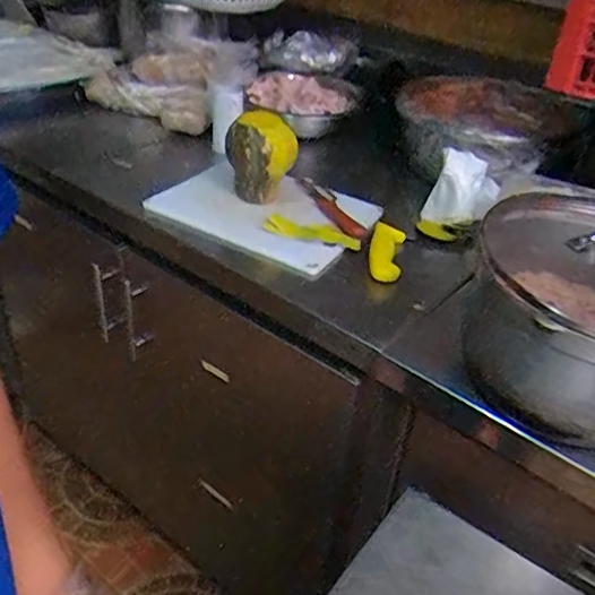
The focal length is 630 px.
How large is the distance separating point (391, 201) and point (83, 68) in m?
0.613

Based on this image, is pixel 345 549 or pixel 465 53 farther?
pixel 465 53

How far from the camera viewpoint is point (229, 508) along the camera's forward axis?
36.08 inches

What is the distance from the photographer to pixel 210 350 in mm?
861

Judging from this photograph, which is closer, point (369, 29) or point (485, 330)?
point (485, 330)

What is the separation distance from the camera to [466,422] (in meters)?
0.617

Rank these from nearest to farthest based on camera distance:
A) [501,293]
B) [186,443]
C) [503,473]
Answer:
[501,293] → [503,473] → [186,443]

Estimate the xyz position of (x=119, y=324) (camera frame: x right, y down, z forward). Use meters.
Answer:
(-0.264, 0.039, 0.928)

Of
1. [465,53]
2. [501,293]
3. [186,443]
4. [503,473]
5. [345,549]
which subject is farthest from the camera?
[465,53]

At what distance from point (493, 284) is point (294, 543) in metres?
0.517

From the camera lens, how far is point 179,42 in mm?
1043

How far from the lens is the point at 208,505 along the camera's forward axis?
3.050 ft

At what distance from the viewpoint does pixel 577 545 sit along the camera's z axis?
61.3cm

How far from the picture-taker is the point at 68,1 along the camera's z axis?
1177mm

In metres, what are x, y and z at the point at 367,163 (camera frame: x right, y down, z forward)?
(0.113, -0.217, 1.016)

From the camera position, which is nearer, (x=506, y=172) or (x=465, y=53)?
(x=506, y=172)

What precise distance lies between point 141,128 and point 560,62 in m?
0.661

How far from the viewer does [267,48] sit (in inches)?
45.84

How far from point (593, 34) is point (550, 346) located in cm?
44.8

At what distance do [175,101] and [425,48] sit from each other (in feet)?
1.560

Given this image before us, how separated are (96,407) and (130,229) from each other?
29.7cm

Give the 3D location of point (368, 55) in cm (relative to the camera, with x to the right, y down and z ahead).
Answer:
(12.4, -42.5, 110.3)

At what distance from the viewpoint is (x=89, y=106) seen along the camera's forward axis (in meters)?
1.118
